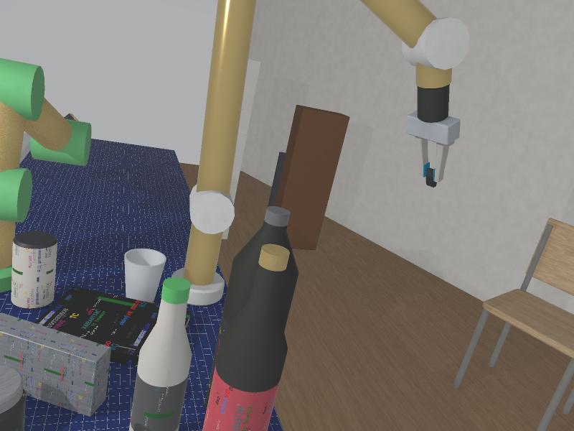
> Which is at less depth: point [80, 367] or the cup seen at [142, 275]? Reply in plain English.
Should be point [80, 367].
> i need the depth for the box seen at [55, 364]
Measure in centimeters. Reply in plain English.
Looks like 58.0 centimetres.
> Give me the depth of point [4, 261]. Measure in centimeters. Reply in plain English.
Point [4, 261] sits about 81.2 centimetres away.
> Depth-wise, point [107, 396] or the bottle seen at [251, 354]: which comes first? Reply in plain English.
The bottle seen at [251, 354] is closest.
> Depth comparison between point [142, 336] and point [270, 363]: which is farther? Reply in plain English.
Point [142, 336] is further away.
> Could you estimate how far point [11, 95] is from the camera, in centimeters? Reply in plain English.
75.5 centimetres or so.
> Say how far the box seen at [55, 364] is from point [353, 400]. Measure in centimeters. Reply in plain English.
158.6 centimetres or so.
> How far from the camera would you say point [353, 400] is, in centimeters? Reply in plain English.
I'd say 193.2 centimetres.
